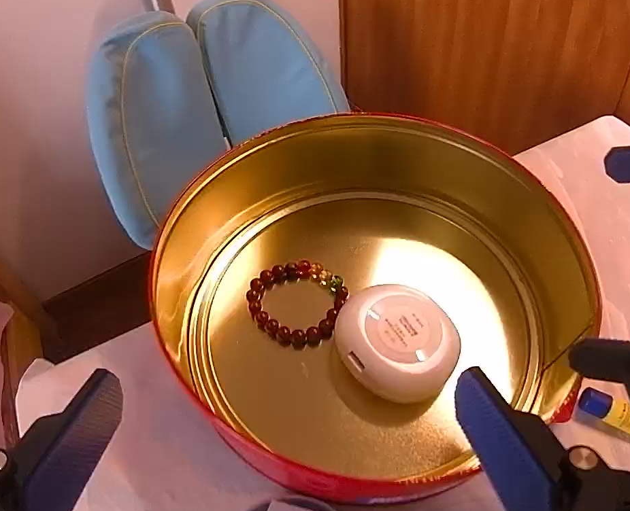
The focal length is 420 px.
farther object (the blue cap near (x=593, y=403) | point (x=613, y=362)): The blue cap near (x=593, y=403)
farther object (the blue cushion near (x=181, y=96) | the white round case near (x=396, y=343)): The blue cushion
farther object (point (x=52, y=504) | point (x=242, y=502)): Point (x=242, y=502)
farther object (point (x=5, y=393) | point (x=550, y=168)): Point (x=5, y=393)
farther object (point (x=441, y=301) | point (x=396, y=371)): Point (x=441, y=301)
